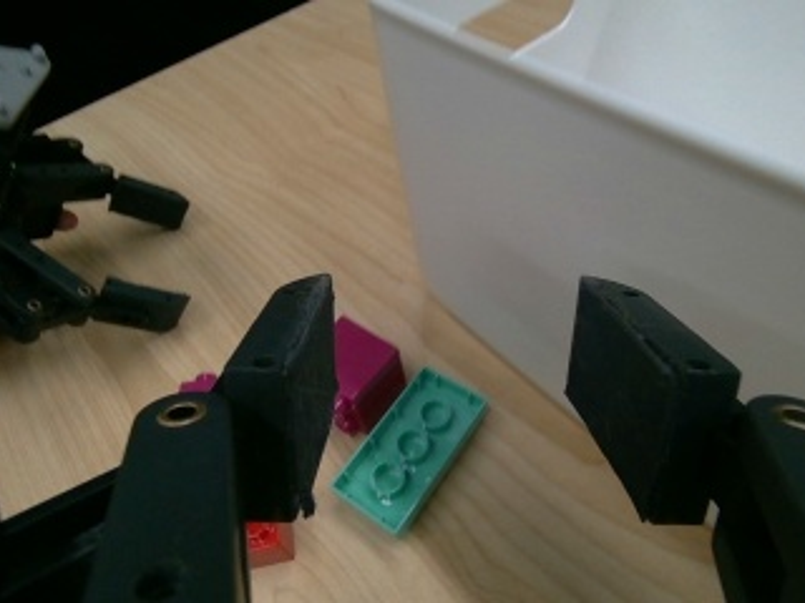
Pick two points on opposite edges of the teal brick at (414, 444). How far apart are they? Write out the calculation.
Physical span ≈ 6.3 cm
Opposite edges: (365, 512), (458, 384)
Span in the image = √((458 - 365)² + (512 - 384)²) = 158 px
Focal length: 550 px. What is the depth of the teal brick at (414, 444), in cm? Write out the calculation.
Depth = focal length × physical span / span in the image = 550 × 6.3 / 158 = 21.9 cm
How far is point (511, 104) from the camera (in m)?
0.131
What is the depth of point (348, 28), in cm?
48.1
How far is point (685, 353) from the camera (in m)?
0.075
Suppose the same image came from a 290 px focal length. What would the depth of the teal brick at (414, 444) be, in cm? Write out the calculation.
Depth = focal length × physical span / span in the image = 290 × 6.3 / 158 = 11.6 cm
